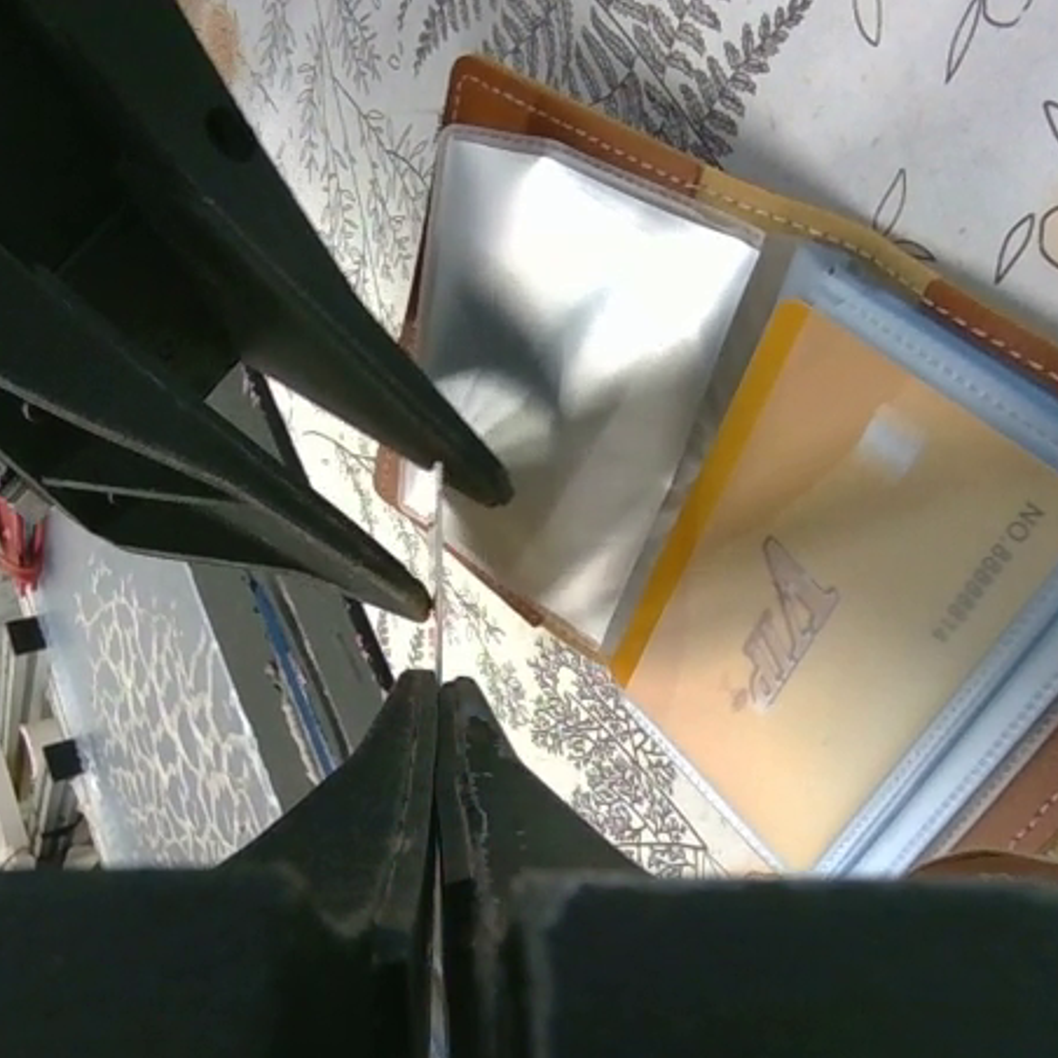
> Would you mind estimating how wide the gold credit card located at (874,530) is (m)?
0.053
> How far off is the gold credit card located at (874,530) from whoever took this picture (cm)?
15.0
